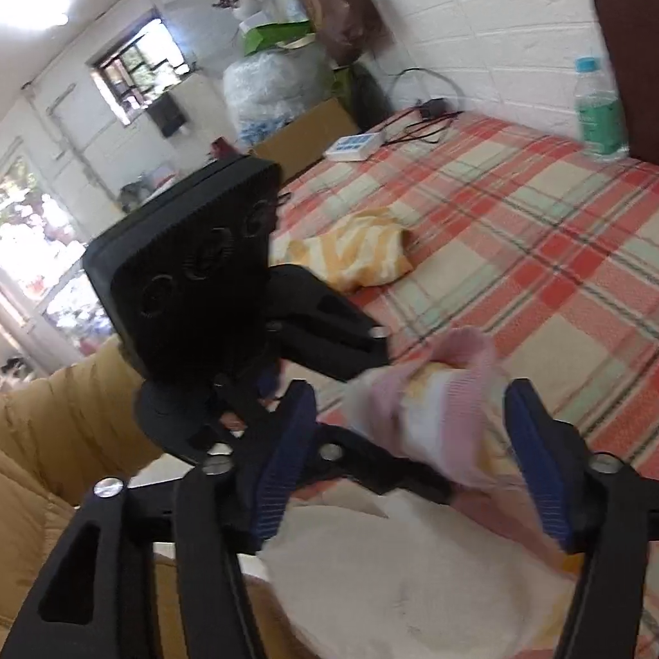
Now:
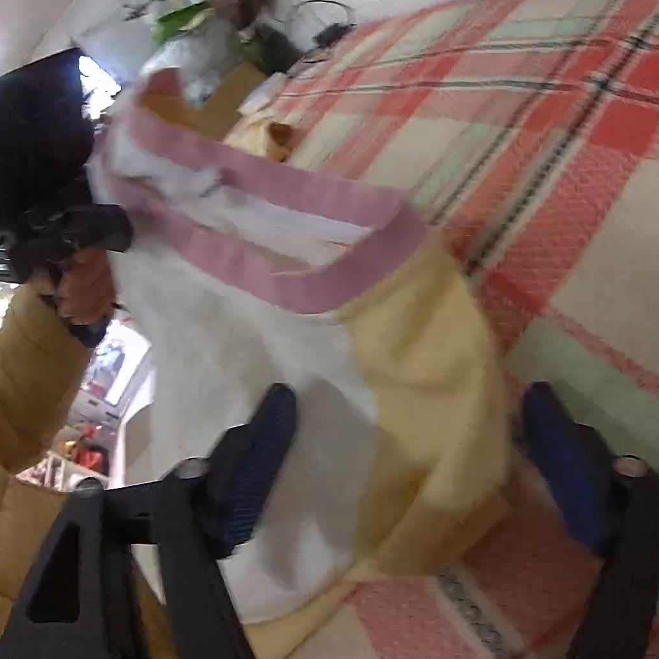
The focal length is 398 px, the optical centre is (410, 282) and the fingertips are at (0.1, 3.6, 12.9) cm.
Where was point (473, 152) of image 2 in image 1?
[612, 389]
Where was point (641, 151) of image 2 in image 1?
out of view
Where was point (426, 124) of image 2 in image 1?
[572, 331]
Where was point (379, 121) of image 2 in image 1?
[520, 292]
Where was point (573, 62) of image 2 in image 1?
out of view
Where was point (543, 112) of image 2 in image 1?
out of view
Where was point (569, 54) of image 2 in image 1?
out of view
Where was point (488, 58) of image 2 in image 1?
[626, 279]
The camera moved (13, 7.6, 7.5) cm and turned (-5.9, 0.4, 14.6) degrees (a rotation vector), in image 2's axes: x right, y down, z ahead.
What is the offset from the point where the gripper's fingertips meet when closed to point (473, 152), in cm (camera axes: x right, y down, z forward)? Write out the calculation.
Same point in image 1: (612, 389)
Lens distortion: too large to triangulate
Estimated depth ≈ 19.1 cm
Right of the camera ≈ 3.2 cm
Down from the camera ≈ -6.5 cm
Offset = (right, down, depth) - fingertips = (3.2, -6.5, 19.1) - (0.1, 3.6, 12.9) = (3.1, -10.1, 6.2) cm
Is that point where the fingertips would close? no
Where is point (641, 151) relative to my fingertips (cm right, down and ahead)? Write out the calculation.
Same point in image 1: out of view, so can't triangulate
Estimated depth ≈ 12.1 cm
Right of the camera ≈ 8.4 cm
Down from the camera ≈ -4.8 cm
Offset = (right, down, depth) - fingertips = (8.4, -4.8, 12.1) - (0.1, 3.6, 12.9) = (8.3, -8.4, -0.8) cm
Is that point where the fingertips would close? no
